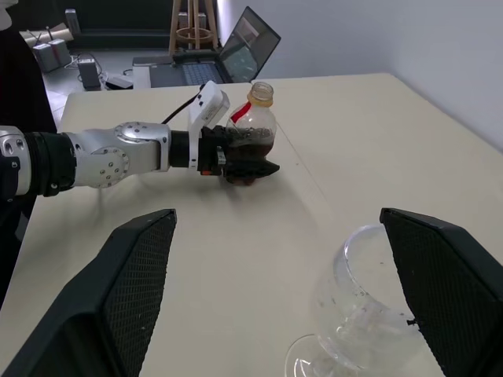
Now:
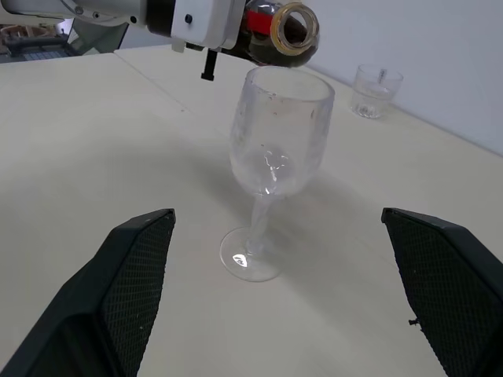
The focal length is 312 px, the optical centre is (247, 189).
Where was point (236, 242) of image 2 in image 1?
[307, 340]
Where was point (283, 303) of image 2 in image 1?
out of view
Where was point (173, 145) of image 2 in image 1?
[277, 200]
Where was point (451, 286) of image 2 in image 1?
on the gripper
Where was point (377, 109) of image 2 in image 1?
out of view
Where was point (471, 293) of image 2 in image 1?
on the gripper
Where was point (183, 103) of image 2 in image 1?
[301, 149]
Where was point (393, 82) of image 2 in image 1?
out of view
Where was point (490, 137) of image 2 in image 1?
out of view
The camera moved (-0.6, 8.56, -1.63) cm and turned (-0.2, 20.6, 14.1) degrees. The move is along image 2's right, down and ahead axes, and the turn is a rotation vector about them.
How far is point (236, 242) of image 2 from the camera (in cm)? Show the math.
Same point in image 1: (307, 340)
Lens distortion: small
With the camera's turn undone = (307, 340) rotated by (0.2, -20.6, -14.1) degrees = (229, 330)
Shift in y = 330 − 242 = 88 px
Pixels from centre = 330 − 189 = 141 px
Depth = (focal length × move down − pixels from centre × move ahead) / shift = (312 × 8.56 − 141 × (-1.63)) / 88 = (2670.72 − (-229.83)) / 88 = 2900.55 / 88 = 33.0 cm
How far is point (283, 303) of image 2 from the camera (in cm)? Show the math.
Same point in image 1: out of view, so can't triangulate
Estimated depth ≈ 28.0 cm
